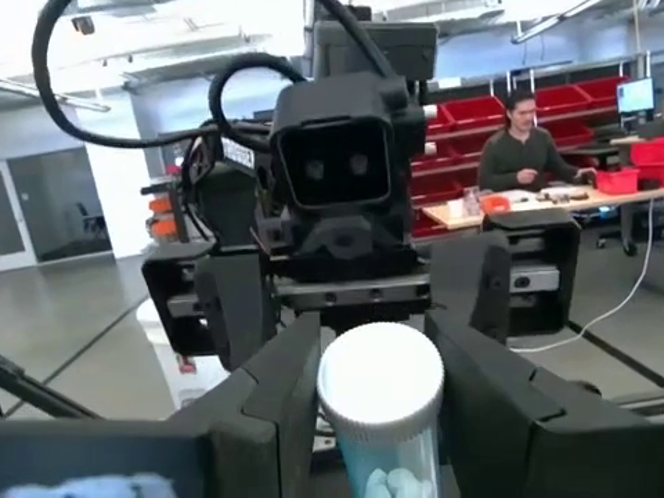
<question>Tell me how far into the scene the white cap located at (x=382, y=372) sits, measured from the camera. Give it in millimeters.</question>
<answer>92 mm</answer>
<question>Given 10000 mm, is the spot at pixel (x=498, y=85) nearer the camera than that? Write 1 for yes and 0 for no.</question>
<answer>1</answer>
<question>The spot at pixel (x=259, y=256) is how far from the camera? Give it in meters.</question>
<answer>0.19 m</answer>
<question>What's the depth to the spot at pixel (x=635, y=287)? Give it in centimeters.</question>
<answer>311 cm</answer>
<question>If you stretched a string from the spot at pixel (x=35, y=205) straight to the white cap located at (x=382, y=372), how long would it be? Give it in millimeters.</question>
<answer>6450 mm</answer>
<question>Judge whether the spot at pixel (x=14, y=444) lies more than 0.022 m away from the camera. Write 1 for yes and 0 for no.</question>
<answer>1</answer>
